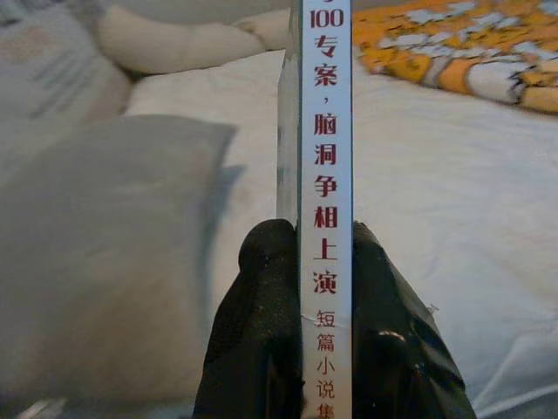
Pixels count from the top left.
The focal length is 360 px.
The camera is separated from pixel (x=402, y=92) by 81.3 cm.
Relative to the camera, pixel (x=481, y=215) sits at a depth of 47.1 cm.
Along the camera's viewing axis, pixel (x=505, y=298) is 38.7 cm out.
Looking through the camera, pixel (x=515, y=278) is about 40.1 cm away.
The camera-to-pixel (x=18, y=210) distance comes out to 32.2 cm.
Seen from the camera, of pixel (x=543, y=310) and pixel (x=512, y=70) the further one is pixel (x=512, y=70).
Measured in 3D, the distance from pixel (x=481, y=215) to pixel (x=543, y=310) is 13.6 cm.
